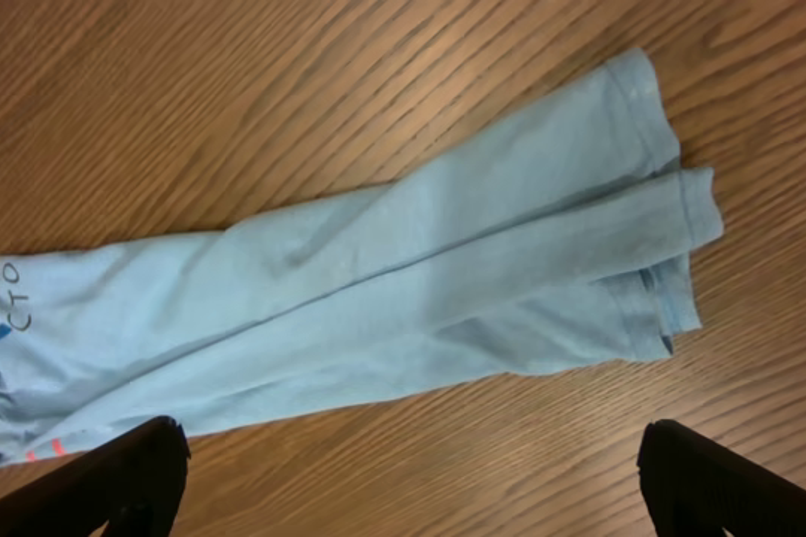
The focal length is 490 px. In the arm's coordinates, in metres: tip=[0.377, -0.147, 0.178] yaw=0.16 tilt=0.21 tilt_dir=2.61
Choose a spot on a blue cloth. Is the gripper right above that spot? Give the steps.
Blue cloth: at (381, 293)
Going straight down, the gripper lands at: (468, 233)
Gap right in the image ≈ -0.050 m
Gap up in the image ≈ -0.039 m
Image right, in the arm's axes = (cos(yaw), sin(yaw)) = (cos(0.16), sin(0.16)) = (0.987, 0.159)
Image up, in the arm's axes = (-sin(yaw), cos(yaw)) = (-0.159, 0.987)
Move = gap right × image right + gap up × image up = -0.050 × (0.987, 0.159) + (-0.039) × (-0.159, 0.987) = (-0.043, -0.046) m
New position = tip + move = (0.377, -0.147) + (-0.043, -0.046) = (0.334, -0.193) m
Distance to move = √((-0.043)² + (-0.046)²) = 0.063 m
Lined up (within 0.02 m)? 0.063 ≥ 0.02, so no
